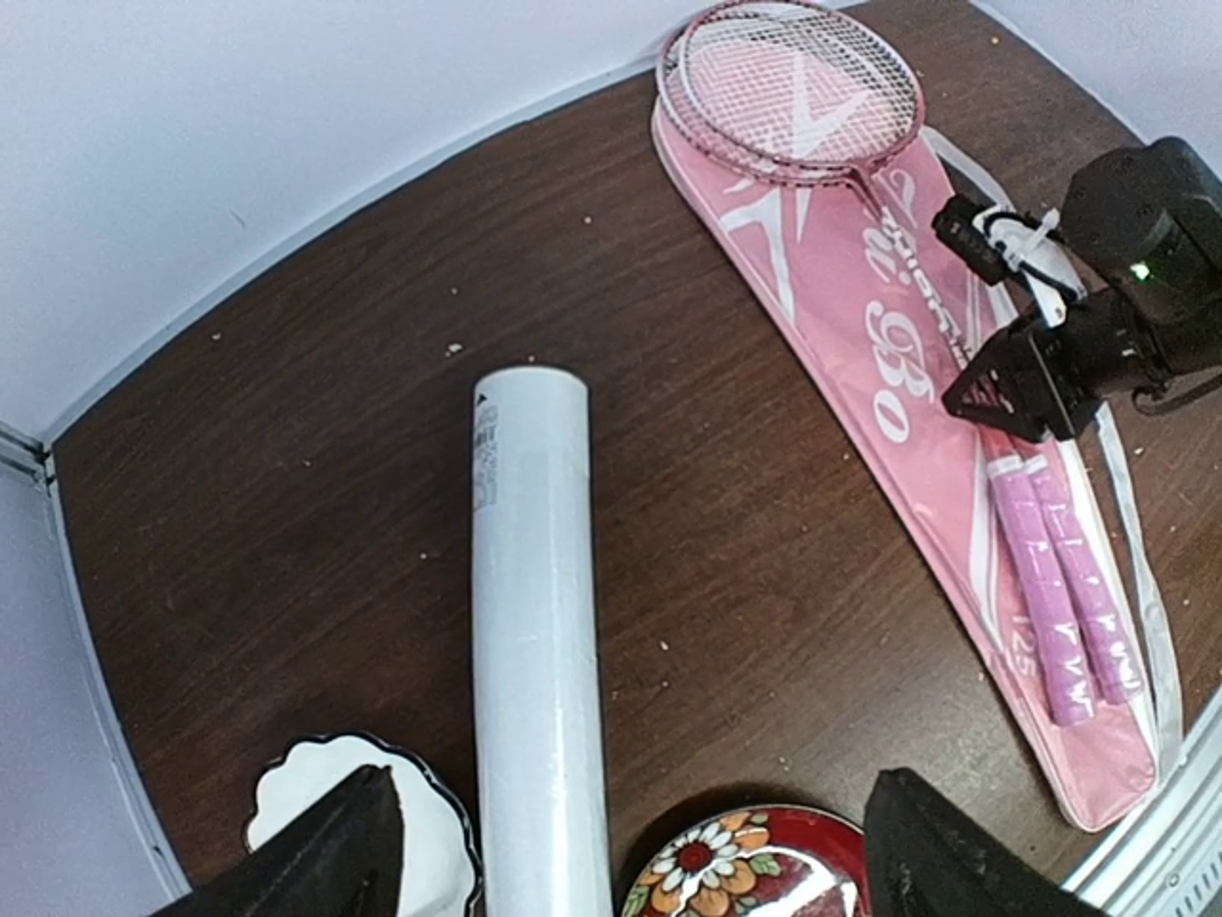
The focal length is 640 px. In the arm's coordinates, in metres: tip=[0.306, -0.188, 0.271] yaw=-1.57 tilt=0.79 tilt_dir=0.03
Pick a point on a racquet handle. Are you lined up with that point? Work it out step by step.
Racquet handle: pixel (1110, 648)
Spot straight below the gripper: (648, 741)
Error right in the image ≈ 0.296 m
Error up in the image ≈ 0.032 m
Image right, in the arm's axes = (cos(yaw), sin(yaw)) = (cos(-1.57), sin(-1.57)) = (0.001, -1.000)
Image up, in the arm's axes = (-sin(yaw), cos(yaw)) = (1.000, 0.001)
Move = error right * image right + error up * image up = 0.296 * (0.001, -1.000) + 0.032 * (1.000, 0.001) = (0.032, -0.296) m
New position = tip + move = (0.306, -0.188) + (0.032, -0.296) = (0.338, -0.484) m
Distance to move = sqrt(0.032^2 + (-0.296)^2) = 0.298 m
Lined up (within 0.02 m)? 0.298 >= 0.02, so no
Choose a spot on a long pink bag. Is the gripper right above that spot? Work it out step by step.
Long pink bag: pixel (825, 272)
Spot straight below the gripper: (648, 741)
Error right in the image ≈ 0.127 m
Error up in the image ≈ 0.305 m
Image right, in the arm's axes = (cos(yaw), sin(yaw)) = (cos(-1.57), sin(-1.57)) = (0.001, -1.000)
Image up, in the arm's axes = (-sin(yaw), cos(yaw)) = (1.000, 0.001)
Move = error right * image right + error up * image up = 0.127 * (0.001, -1.000) + 0.305 * (1.000, 0.001) = (0.305, -0.127) m
New position = tip + move = (0.306, -0.188) + (0.305, -0.127) = (0.611, -0.315) m
Distance to move = sqrt(0.305^2 + (-0.127)^2) = 0.330 m
Lined up (within 0.02 m)? 0.330 >= 0.02, so no
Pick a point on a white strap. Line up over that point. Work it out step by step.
White strap: pixel (1159, 650)
Spot straight below the gripper: (648, 741)
Error right in the image ≈ 0.360 m
Error up in the image ≈ 0.025 m
Image right, in the arm's axes = (cos(yaw), sin(yaw)) = (cos(-1.57), sin(-1.57)) = (0.001, -1.000)
Image up, in the arm's axes = (-sin(yaw), cos(yaw)) = (1.000, 0.001)
Move = error right * image right + error up * image up = 0.360 * (0.001, -1.000) + 0.025 * (1.000, 0.001) = (0.025, -0.360) m
New position = tip + move = (0.306, -0.188) + (0.025, -0.360) = (0.331, -0.548) m
Distance to move = sqrt(0.025^2 + (-0.360)^2) = 0.361 m
Lined up already (within 0.02 m)? 0.361 >= 0.02, so no
